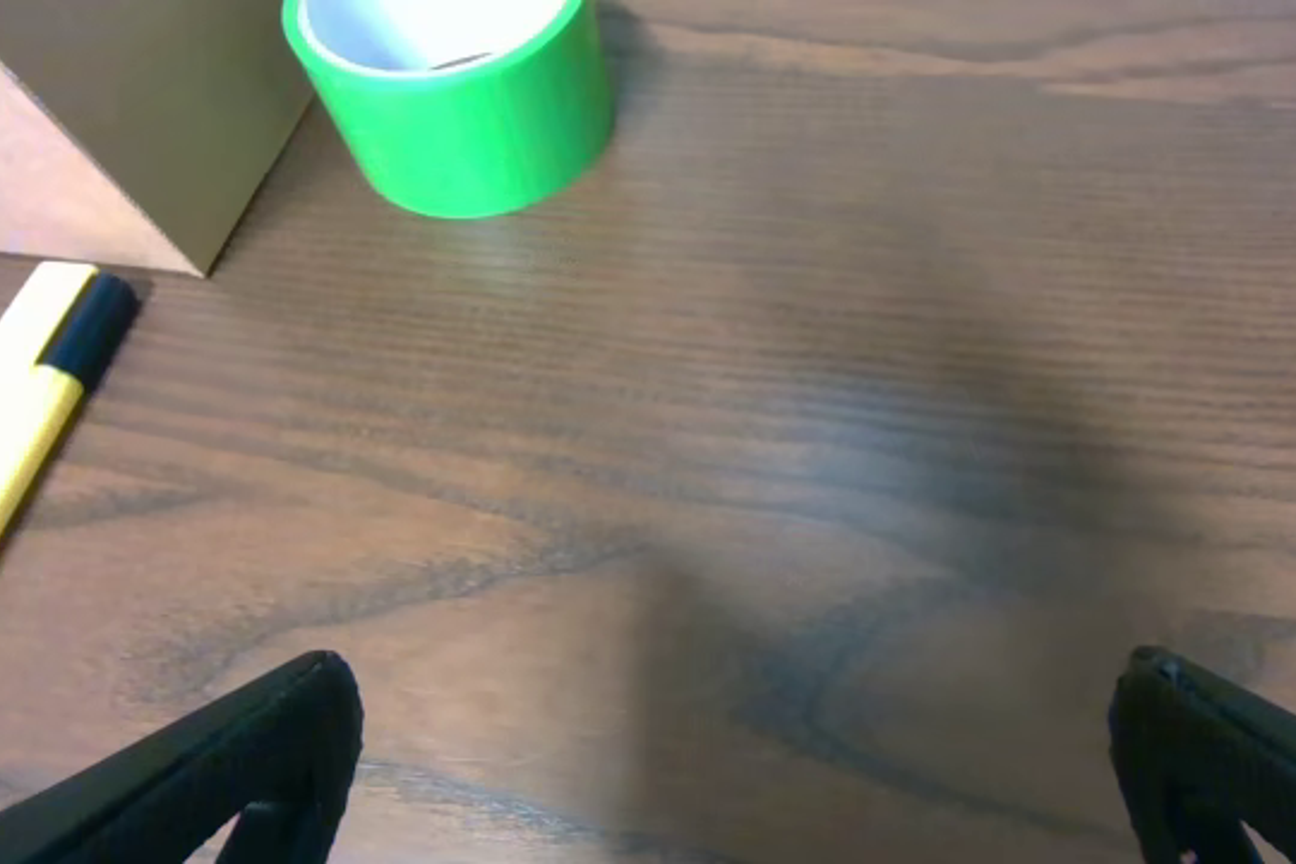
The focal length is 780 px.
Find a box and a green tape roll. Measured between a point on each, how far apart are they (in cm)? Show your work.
Box: at (135, 94), depth: about 20.3 cm
Green tape roll: at (459, 82), depth: about 20.6 cm
Offset across the image: about 8.5 cm
Depth offset = 20.6 - 20.3 = 0.3 cm
Straight-line distance = sqrt(offset across the image^2 + depth offset^2) = sqrt(8.5^2 + 0.3^2) = 8.5 cm
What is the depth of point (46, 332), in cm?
21.3
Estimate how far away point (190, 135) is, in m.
0.222
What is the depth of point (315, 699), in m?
0.087
